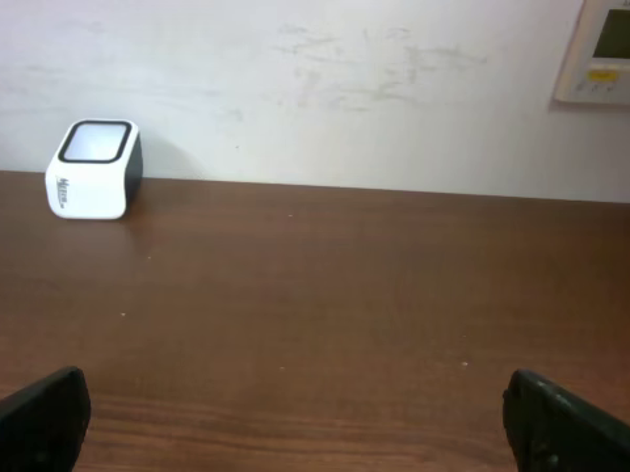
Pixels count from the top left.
The point at <377, 291> appears at a camera distance of 0.416 meters.
The distance from the camera to the point at <303, 213> is 0.551 meters.
Measured from the camera, the closer of the point at <546, 446> and the point at <49, 188> is the point at <546, 446>.
Between the point at <546, 446> and the point at <599, 438>, the distance is 0.016 meters.
When the point at <400, 214> and the point at <599, 438> are compared by camera distance, the farther is the point at <400, 214>.
The point at <164, 116> is at a depth of 0.576 meters.
